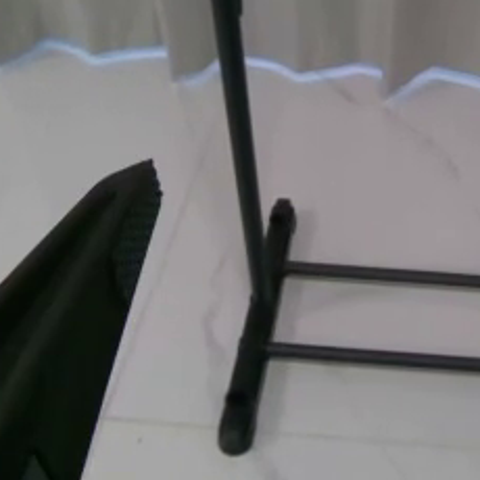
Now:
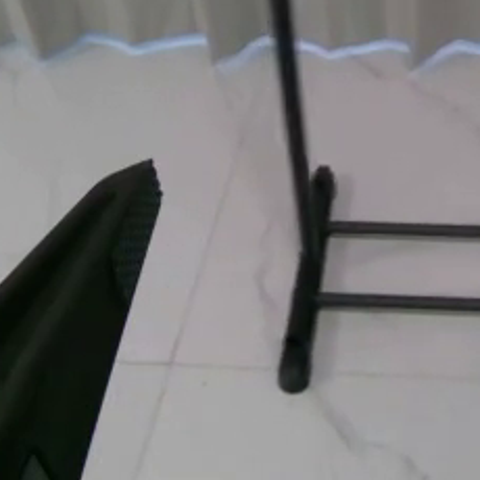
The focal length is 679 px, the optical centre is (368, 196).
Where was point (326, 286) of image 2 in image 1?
[278, 335]
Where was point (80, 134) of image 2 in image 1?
[28, 151]
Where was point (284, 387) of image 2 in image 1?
[224, 448]
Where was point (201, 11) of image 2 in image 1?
[165, 21]
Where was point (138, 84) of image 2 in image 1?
[96, 98]
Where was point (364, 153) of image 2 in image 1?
[329, 184]
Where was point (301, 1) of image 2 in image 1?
[271, 17]
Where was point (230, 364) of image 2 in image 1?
[169, 419]
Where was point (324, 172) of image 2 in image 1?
[283, 205]
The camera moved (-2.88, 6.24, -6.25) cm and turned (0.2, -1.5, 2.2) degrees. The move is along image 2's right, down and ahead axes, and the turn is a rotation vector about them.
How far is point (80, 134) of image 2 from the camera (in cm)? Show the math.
Same point in image 1: (28, 151)
Lens distortion: small
Without the rotation = (28, 151) rotated by (-0.2, 1.5, -2.2) degrees = (49, 167)
Shift in y = 167 - 134 = 33 px
Pixels from centre = 167 - 196 = -29 px
Depth = (focal length · move down - pixels from centre · move ahead) / shift = (679 · 6.24 - (-29) · (-6.25)) / 33 = (4236.96 - 181.25) / 33 = 4055.71 / 33 = 122.9 cm
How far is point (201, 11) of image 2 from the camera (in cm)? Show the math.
Same point in image 1: (165, 21)
Lens distortion: small
Without the rotation = (165, 21) rotated by (-0.2, 1.5, -2.2) degrees = (178, 32)
Shift in x = 178 - 201 = -23 px
Pixels from centre = 178 - 368 = -190 px
Depth = (focal length · move right - pixels from centre · move ahead) / shift = (679 · (-2.88) - (-190) · (-6.25)) / (-23) = (-1955.52 - 1187.5) / (-23) = -3143.02 / (-23) = 136.7 cm
